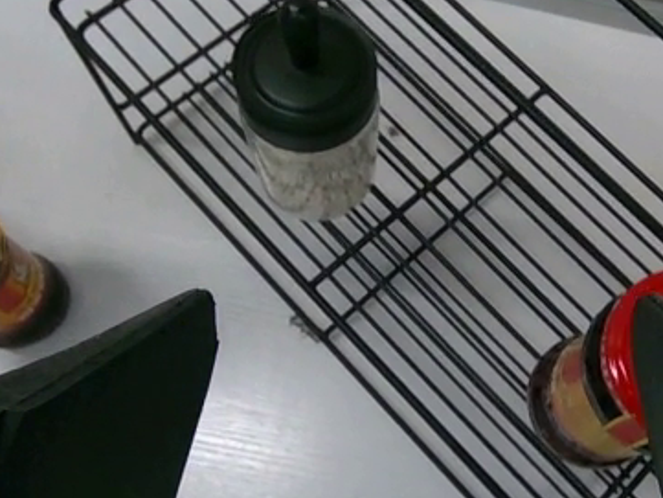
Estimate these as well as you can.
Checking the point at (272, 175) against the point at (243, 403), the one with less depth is the point at (272, 175).
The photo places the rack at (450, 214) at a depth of 22 in.
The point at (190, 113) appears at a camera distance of 23 in.
